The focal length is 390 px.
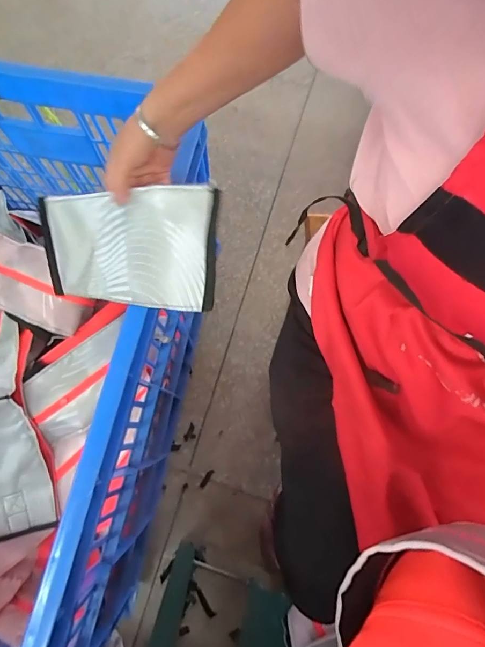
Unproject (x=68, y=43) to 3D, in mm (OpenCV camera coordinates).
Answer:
(-519, -839, 1063)

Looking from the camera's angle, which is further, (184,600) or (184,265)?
(184,600)

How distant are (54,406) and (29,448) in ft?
0.24

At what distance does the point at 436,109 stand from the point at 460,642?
0.33 meters

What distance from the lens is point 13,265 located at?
729 mm

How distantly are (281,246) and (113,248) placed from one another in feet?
2.20

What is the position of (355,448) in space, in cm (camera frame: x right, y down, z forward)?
(11.2, 12.0, 40.6)

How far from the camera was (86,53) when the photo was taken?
1104mm

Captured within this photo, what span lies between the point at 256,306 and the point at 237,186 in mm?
365

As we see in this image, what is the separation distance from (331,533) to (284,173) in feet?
3.00

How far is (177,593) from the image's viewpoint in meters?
0.86

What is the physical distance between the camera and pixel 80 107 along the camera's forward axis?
1.871 ft

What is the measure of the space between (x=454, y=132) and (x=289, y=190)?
36.86 inches

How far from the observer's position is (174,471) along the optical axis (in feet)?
3.03

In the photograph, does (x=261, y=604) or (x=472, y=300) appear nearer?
(x=472, y=300)

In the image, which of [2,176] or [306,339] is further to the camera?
[2,176]

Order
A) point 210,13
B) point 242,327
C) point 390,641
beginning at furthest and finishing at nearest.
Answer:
point 210,13 > point 242,327 > point 390,641

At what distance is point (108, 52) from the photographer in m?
1.12

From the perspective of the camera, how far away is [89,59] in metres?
1.13

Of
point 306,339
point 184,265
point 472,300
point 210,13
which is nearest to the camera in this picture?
point 472,300

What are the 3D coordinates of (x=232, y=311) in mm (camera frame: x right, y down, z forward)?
(-27, -40, 1010)

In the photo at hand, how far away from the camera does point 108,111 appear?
57.2 centimetres

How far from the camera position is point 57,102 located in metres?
0.57
